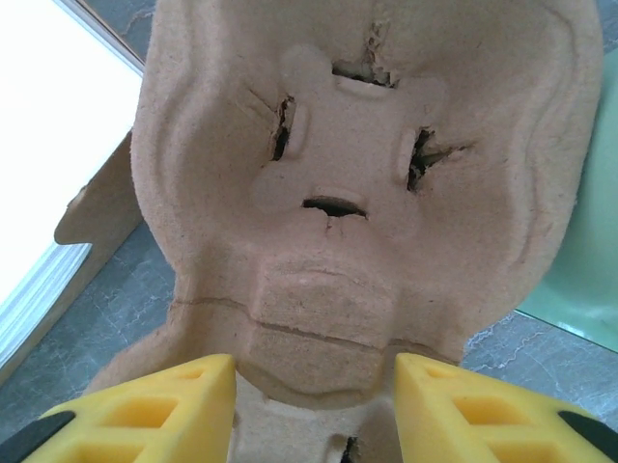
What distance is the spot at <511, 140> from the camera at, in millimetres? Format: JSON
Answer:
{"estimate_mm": 87}
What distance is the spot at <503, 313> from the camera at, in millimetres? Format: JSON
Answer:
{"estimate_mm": 89}
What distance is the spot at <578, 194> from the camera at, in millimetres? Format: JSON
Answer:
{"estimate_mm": 91}
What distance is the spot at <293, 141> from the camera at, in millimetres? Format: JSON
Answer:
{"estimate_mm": 108}
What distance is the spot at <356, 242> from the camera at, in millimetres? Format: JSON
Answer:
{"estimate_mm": 96}
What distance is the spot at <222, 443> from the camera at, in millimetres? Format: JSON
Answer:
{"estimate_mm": 81}
